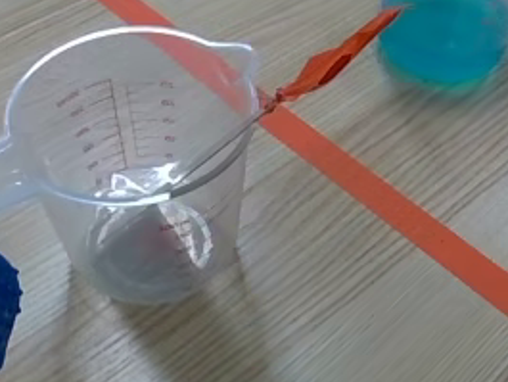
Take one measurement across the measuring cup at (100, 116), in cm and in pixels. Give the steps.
True span ~ 9.4 cm
Edge pixels: (71, 257), (120, 28)
Span in the image = sqrt((120 - 71)**2 + (257 - 28)**2) = 234 px
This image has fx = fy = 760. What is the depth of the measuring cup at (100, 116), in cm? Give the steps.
Depth = focal length * true span / span in the image = 760 * 9.4 / 234 = 30.5 cm
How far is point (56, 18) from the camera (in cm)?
45.1
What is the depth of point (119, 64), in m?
0.313
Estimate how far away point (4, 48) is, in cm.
43.1
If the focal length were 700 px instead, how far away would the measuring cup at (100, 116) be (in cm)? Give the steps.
Depth = focal length * true span / span in the image = 700 * 9.4 / 234 = 28.1 cm
